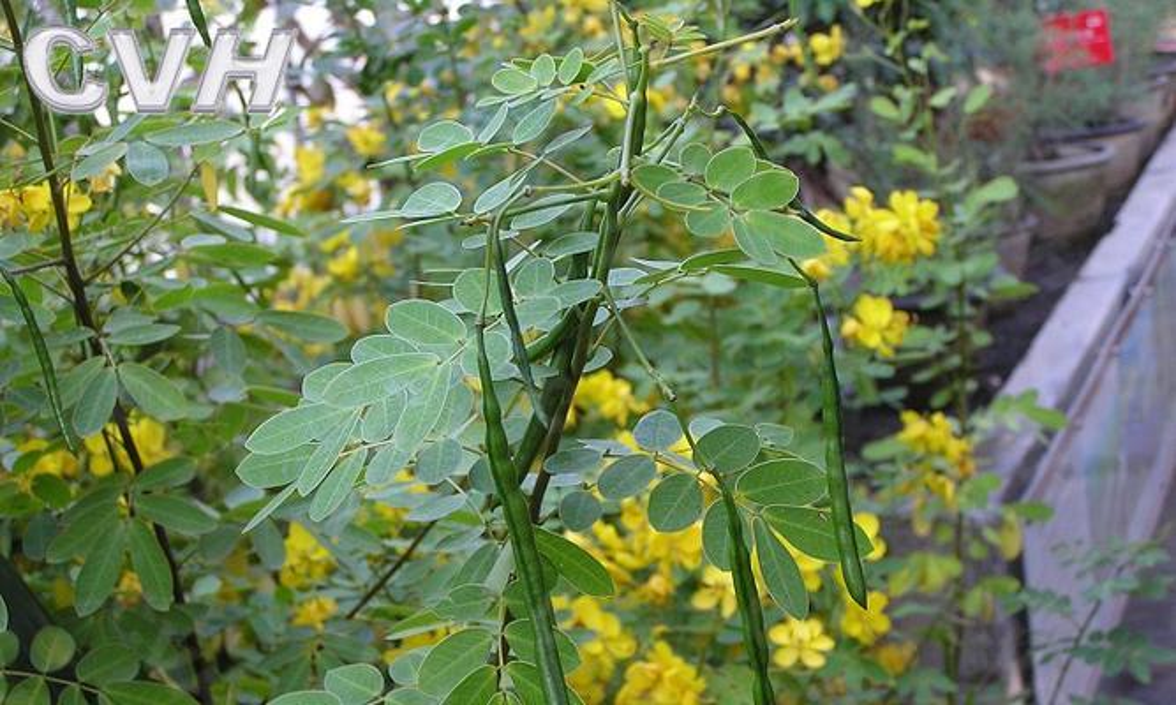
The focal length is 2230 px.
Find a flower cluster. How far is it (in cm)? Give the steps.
Position in the image: (893, 226)
Edges: (845, 212), (938, 238)
Size in pixels = √((938 - 845)² + (238 - 212)²) = 97 px
True size ≈ 5.1 cm
Depth = focal length × true size / size in pixels = 2230 × 5.1 / 97 = 117.2 cm
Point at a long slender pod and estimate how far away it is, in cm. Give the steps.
Position in the image: (517, 519)
Edges: (489, 247), (556, 702)
Size in pixels = √((556 - 489)² + (702 - 247)²) = 460 px
True size ≈ 13.2 cm
Depth = focal length × true size / size in pixels = 2230 × 13.2 / 460 = 64.0 cm
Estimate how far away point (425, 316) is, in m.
0.666
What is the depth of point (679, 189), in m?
0.666
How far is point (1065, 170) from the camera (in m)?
1.732
